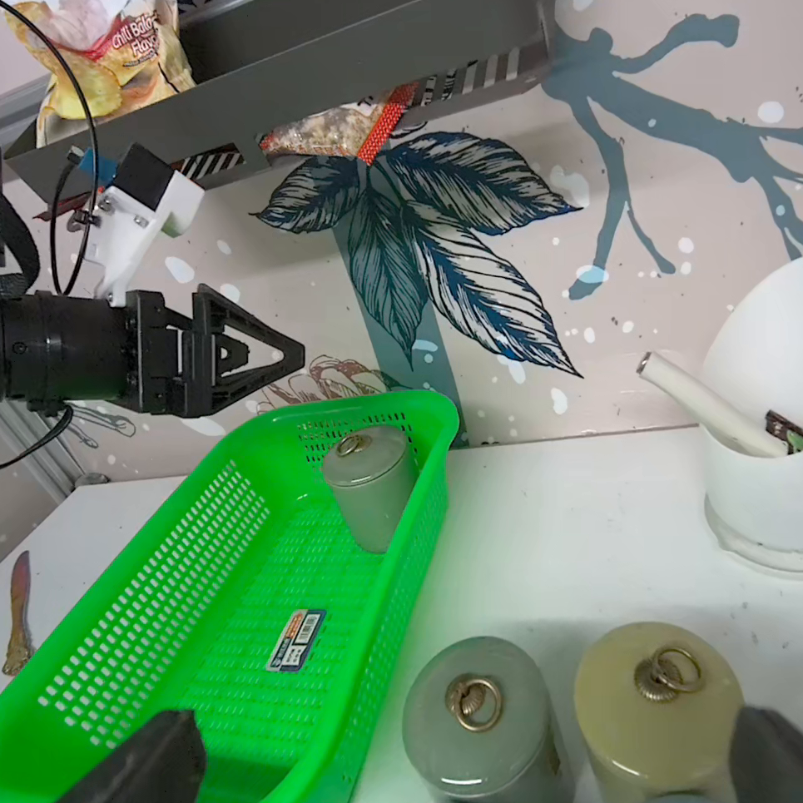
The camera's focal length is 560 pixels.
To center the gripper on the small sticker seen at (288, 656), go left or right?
Left.
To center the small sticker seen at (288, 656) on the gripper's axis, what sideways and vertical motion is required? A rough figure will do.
144 mm to the left, 281 mm down.
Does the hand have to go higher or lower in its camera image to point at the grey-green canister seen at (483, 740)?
Down.
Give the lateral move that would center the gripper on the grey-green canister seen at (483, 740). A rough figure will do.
10 mm to the right.
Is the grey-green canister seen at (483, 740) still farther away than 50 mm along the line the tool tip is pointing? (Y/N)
Y.
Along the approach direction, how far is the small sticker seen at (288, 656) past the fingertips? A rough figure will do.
Approximately 265 mm.
